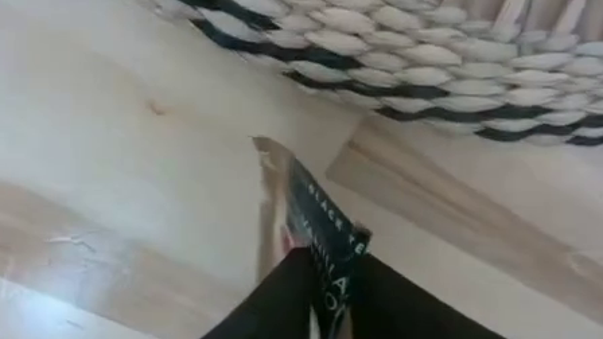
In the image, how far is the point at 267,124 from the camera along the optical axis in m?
0.124

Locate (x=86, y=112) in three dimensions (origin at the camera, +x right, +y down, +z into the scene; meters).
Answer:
(-0.061, -0.016, 0.121)

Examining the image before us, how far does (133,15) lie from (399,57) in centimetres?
6.8

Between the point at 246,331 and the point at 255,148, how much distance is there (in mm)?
71

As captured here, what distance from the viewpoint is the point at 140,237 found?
0.140m

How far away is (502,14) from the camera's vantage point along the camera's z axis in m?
0.108

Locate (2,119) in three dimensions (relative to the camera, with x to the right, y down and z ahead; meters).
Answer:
(-0.086, -0.014, 0.122)

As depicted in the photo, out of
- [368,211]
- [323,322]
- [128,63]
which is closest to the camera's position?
[323,322]

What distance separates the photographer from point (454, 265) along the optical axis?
147mm

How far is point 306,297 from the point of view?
0.077 meters

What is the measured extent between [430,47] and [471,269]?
0.256 feet

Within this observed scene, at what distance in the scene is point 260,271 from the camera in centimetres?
14.7

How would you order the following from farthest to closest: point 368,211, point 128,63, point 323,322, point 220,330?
1. point 368,211
2. point 128,63
3. point 323,322
4. point 220,330

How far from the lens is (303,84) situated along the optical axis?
0.116m

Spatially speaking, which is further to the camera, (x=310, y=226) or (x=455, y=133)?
(x=455, y=133)

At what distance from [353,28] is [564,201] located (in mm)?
86

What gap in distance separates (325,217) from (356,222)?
0.045m

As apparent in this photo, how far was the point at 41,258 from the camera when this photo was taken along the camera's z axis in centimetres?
14.4

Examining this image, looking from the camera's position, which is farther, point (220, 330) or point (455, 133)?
point (455, 133)

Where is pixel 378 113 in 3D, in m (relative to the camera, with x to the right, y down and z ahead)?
(0.021, -0.015, 0.121)

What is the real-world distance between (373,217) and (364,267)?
0.153ft

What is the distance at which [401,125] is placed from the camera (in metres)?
0.124
